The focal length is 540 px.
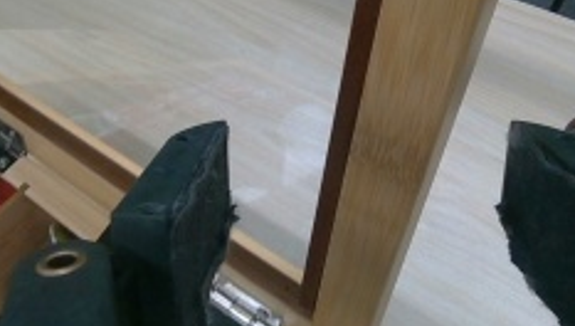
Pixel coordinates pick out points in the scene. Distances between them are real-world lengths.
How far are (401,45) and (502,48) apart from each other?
0.848ft

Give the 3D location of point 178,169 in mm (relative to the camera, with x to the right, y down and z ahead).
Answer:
(-17, 1, 84)

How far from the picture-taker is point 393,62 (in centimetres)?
10.2

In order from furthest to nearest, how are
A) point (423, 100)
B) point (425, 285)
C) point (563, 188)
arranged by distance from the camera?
point (425, 285)
point (423, 100)
point (563, 188)

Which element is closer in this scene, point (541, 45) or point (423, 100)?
point (423, 100)

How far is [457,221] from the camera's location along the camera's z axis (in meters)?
0.27

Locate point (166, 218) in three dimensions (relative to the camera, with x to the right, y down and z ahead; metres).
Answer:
(-0.015, 0.007, 0.071)

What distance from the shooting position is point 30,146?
9.04 inches

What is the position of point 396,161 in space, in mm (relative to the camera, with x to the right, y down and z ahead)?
(23, 0, 114)

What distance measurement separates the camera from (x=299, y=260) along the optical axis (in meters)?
0.17

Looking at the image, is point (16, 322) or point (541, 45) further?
point (541, 45)

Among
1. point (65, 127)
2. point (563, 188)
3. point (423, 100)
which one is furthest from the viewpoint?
point (65, 127)

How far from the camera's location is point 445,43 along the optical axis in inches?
3.69

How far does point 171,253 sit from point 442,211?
0.23 m

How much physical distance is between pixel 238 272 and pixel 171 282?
11.0 cm

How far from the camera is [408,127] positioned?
0.11 m

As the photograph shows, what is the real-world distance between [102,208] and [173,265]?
0.502 feet

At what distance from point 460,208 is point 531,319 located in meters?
0.06

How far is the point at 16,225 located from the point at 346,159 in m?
0.17

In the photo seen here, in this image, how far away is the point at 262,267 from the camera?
179 mm

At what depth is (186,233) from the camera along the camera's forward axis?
0.08 metres

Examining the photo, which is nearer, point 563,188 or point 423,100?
point 563,188

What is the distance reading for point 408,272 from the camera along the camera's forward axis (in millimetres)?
263
